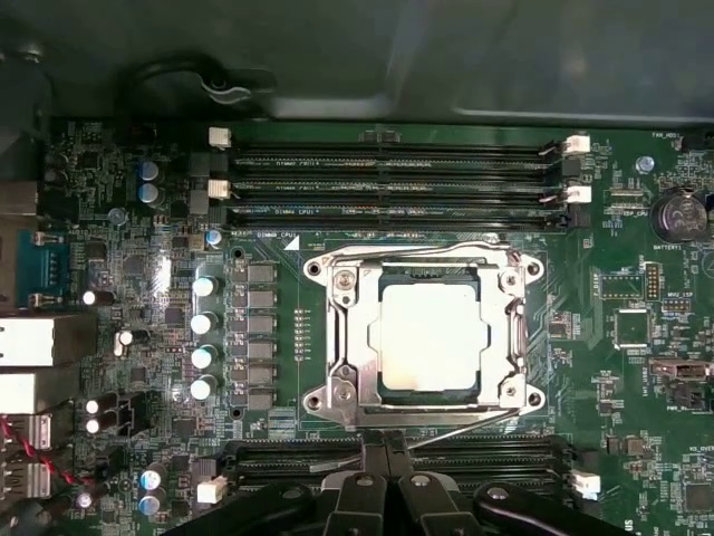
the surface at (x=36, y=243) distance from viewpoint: 176 mm
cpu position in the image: (x=432, y=336)
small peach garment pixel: no small peach garment visible
